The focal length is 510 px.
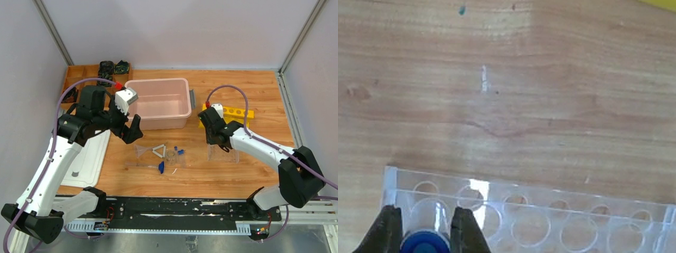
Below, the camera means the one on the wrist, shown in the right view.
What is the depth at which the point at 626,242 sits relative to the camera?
23.6 cm

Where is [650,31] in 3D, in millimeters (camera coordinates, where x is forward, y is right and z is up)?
(220, 58, 39)

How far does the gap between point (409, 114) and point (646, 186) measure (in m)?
0.11

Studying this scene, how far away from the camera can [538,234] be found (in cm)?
22.6

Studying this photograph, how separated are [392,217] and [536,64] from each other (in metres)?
0.11

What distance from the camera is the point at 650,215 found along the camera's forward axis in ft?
0.77

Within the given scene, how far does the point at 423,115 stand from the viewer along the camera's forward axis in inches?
8.19

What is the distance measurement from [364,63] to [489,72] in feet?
0.16

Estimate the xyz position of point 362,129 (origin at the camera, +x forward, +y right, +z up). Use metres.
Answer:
(0.204, -0.059, -0.001)

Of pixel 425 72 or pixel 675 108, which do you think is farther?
pixel 675 108

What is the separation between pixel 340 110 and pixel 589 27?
0.347 feet

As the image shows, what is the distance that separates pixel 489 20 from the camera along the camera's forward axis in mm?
207

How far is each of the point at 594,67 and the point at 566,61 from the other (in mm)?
12

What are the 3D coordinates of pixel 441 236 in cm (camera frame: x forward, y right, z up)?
(11.5, -1.5, -2.5)

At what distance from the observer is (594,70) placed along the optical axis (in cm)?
21.9

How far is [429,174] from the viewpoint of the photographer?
21.2cm

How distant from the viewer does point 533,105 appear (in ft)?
0.71

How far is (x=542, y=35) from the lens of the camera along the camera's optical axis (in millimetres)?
212

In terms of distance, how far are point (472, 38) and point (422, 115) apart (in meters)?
0.04
